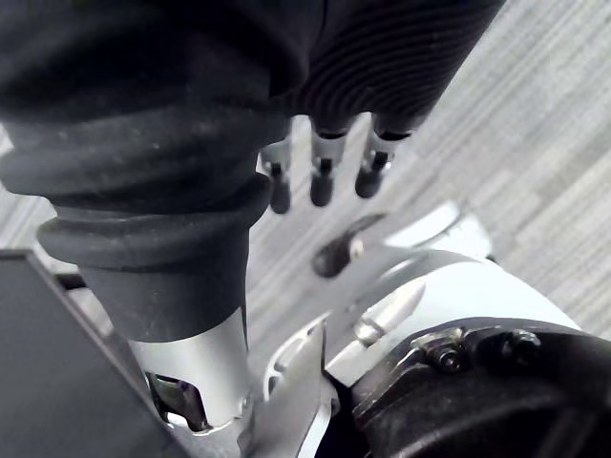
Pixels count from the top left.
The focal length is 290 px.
less depth (pixel 179,332 vs pixel 528,213):
pixel 179,332
range to pixel 196,52:
4.0 cm
sensor-to-pixel 225,304 distance:
6.5 cm
farther from camera (pixel 463,188 vs pixel 408,321):
pixel 463,188
measured depth of pixel 207,363:
6.6 cm
